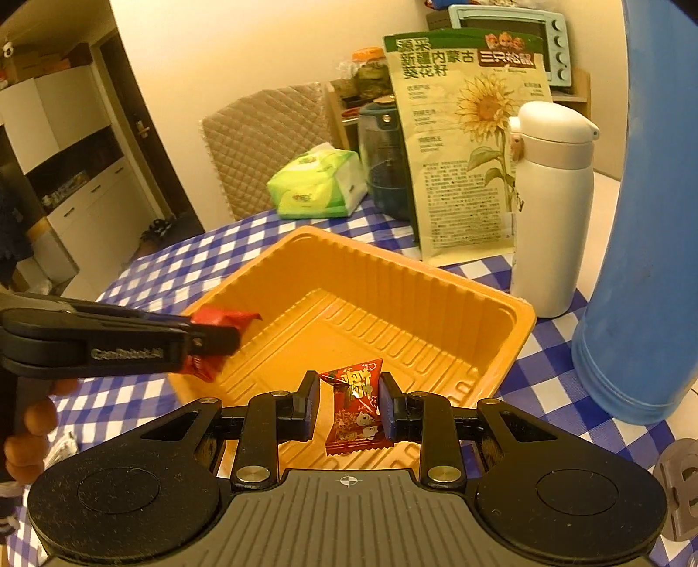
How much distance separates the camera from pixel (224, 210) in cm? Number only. 136
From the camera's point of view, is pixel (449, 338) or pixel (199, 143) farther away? pixel (199, 143)
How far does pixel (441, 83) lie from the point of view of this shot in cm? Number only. 28
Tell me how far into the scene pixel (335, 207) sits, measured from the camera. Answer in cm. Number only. 48
